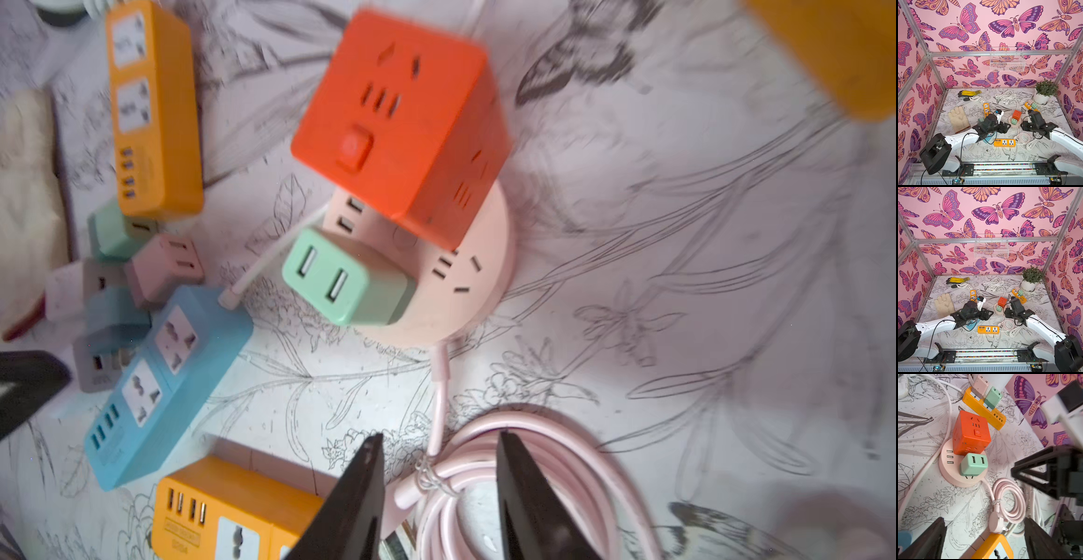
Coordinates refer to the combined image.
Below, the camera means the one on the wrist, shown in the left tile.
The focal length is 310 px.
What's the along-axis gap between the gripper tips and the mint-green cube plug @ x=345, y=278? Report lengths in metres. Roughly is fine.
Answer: 0.05 metres
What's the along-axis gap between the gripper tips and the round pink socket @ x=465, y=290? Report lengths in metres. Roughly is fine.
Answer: 0.07 metres
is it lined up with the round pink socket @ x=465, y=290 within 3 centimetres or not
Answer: Yes
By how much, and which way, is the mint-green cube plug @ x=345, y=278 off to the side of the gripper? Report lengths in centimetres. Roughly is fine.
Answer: 4 centimetres to the left
